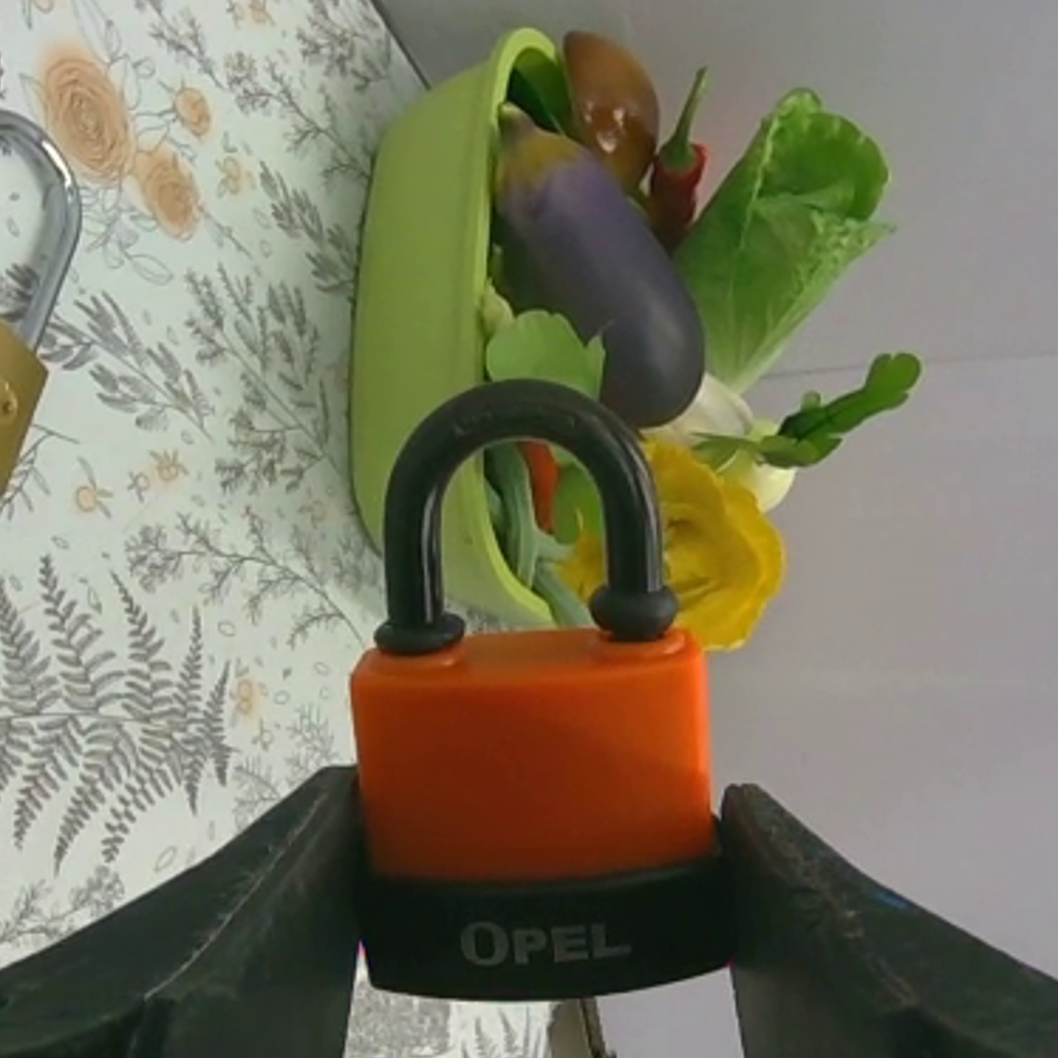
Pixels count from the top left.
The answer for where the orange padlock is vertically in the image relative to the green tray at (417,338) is down.
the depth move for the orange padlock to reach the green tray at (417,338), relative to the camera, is farther
